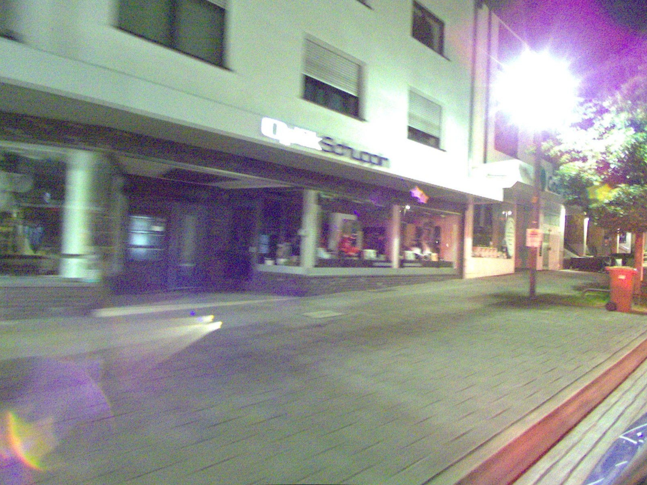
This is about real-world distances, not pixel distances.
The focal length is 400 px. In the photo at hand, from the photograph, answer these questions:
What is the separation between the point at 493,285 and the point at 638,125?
531 centimetres

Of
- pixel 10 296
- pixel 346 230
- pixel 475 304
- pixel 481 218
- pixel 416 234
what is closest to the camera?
pixel 10 296

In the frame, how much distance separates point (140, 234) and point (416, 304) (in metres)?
6.37

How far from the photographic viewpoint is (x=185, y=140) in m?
7.24

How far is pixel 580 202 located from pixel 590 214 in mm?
491

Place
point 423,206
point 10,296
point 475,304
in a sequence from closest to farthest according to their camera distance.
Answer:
point 10,296, point 475,304, point 423,206

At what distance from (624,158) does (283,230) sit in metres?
10.6

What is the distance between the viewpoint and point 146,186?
9221 mm

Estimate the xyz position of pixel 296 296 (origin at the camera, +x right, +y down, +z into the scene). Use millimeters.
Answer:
(-625, 1191, 9141)

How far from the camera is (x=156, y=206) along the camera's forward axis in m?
9.40

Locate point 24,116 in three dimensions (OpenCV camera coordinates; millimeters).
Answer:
(-4567, -1847, 5951)

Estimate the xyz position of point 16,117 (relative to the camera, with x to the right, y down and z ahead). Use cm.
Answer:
(-464, -183, 589)

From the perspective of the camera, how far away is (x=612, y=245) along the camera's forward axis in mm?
26023

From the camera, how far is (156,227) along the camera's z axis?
9377mm

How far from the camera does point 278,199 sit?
14.6 meters

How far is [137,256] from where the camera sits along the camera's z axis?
911 centimetres

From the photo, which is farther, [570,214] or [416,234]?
[570,214]

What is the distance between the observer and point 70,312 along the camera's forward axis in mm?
6236

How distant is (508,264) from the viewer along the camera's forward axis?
16640mm

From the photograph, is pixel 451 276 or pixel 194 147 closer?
pixel 194 147

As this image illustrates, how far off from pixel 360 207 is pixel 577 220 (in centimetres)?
1479

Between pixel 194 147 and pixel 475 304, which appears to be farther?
pixel 475 304

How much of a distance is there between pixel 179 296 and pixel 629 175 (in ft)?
34.8
